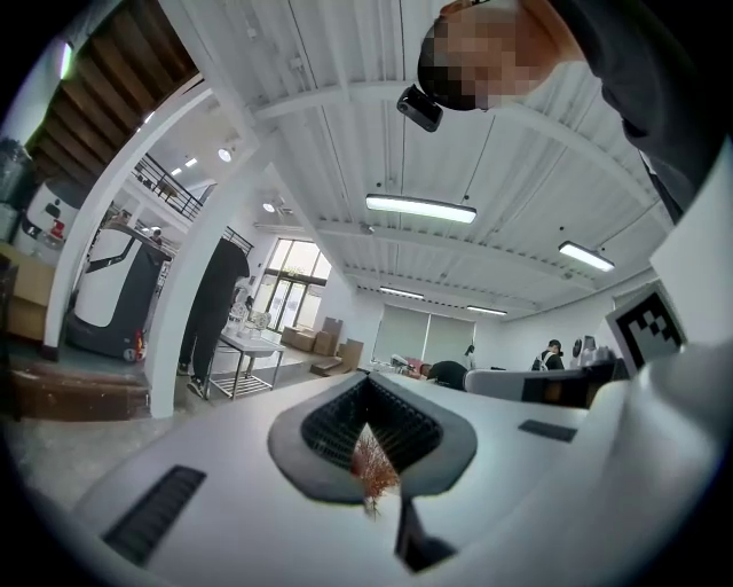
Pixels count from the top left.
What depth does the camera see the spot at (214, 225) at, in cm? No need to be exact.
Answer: 111 cm
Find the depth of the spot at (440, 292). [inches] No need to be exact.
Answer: 160 in
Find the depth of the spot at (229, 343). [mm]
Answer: 1417 mm
